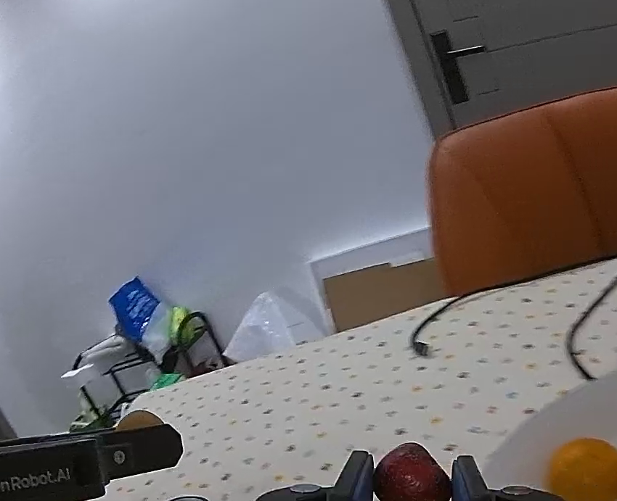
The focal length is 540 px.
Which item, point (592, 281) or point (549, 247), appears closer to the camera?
point (592, 281)

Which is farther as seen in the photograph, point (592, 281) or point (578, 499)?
point (592, 281)

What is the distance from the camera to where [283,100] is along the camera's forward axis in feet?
5.74

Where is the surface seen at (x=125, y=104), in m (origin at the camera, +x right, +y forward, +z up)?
(-0.697, 1.911, 0.556)

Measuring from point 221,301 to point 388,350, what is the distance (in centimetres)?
158.5

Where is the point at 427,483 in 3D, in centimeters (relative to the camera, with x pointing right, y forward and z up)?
(2.7, 11.5, -5.4)

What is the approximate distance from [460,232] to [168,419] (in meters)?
0.38

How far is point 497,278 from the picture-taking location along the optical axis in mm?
565

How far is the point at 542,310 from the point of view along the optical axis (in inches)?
17.25

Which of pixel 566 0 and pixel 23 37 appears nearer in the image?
pixel 566 0

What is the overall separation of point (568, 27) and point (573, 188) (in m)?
1.07

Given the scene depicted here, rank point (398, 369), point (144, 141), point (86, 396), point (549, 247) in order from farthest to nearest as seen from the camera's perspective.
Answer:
point (86, 396) > point (144, 141) > point (549, 247) > point (398, 369)

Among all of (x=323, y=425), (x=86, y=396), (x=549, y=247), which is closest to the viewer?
(x=323, y=425)

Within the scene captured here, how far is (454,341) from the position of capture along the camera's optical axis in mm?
452

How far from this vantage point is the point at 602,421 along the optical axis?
236 mm

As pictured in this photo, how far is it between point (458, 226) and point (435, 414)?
0.28m

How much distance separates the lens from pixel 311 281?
1894 mm

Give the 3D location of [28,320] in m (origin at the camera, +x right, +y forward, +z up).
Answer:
(-1.372, 2.371, -0.279)

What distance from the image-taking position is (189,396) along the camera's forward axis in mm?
587

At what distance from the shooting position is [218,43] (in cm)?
175.2

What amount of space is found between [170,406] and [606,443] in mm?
480

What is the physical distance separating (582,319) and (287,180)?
4.873ft

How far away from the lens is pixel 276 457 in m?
0.39
